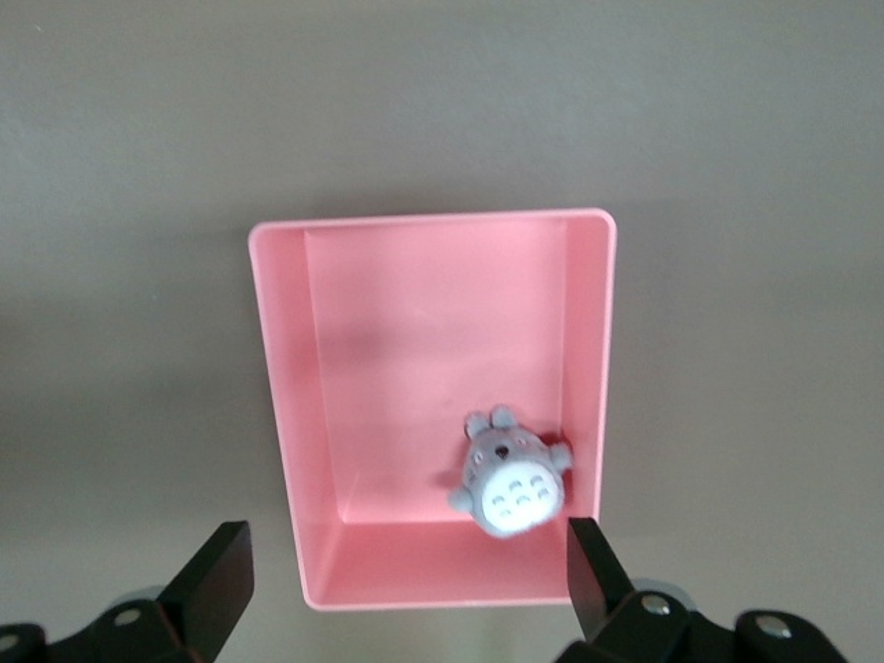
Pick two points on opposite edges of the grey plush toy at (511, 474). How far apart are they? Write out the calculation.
Real span ≈ 9.2 cm
Opposite edges: (498, 536), (521, 429)
Span in the image = √((521 − 498)² + (536 − 429)²) = 109 px
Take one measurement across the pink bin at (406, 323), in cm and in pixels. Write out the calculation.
Real span ≈ 24.1 cm
Opposite edges: (277, 417), (604, 405)
Span in the image = √((604 − 277)² + (417 − 405)²) = 327 px
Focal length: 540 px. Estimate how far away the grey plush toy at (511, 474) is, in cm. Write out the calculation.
Distance from the camera = focal length × real span ÷ span in the image = 540 × 9.2 ÷ 109 = 45.6 cm
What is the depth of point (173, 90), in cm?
40.9
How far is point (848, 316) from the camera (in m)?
0.466
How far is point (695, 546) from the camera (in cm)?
54.1
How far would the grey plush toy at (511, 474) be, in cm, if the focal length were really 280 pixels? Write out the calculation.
Distance from the camera = focal length × real span ÷ span in the image = 280 × 9.2 ÷ 109 = 23.6 cm
